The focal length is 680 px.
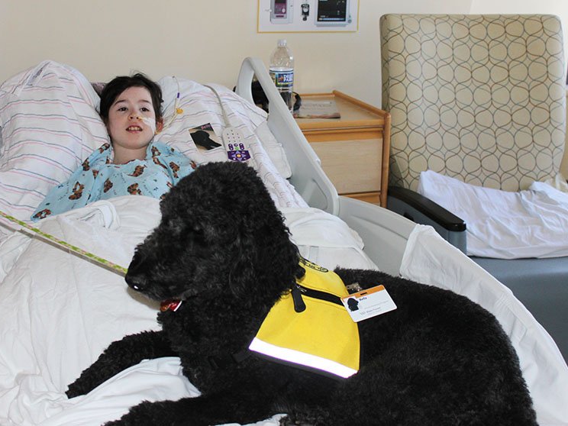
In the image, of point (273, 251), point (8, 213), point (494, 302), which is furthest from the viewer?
point (8, 213)

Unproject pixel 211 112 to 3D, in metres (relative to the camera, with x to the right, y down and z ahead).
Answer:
(-0.27, -0.38, 2.56)

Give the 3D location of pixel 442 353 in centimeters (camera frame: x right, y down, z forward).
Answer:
(29, 26, 125)

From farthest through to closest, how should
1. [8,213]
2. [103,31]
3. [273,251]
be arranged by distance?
[103,31]
[8,213]
[273,251]

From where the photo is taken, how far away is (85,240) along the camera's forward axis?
5.53ft

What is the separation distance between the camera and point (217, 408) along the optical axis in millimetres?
1238

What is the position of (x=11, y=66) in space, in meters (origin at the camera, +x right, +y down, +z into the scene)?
(-1.10, -0.59, 2.70)

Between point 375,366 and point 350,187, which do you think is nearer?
point 375,366

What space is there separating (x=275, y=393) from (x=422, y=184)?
1651mm

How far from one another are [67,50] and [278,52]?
0.91 m

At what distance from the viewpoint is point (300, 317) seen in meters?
1.32

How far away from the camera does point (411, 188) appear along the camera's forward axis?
2923 millimetres

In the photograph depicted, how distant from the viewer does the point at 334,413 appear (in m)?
1.25

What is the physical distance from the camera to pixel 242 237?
47.4 inches

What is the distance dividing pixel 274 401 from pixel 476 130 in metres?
2.05

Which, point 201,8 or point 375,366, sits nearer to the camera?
point 375,366

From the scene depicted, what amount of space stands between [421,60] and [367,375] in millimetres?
1959

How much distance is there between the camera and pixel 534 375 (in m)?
1.51

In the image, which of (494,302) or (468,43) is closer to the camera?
(494,302)

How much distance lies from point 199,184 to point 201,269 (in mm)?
153

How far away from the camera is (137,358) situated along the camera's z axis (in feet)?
4.70

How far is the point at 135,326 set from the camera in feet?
5.19

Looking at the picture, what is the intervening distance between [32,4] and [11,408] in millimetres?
1873
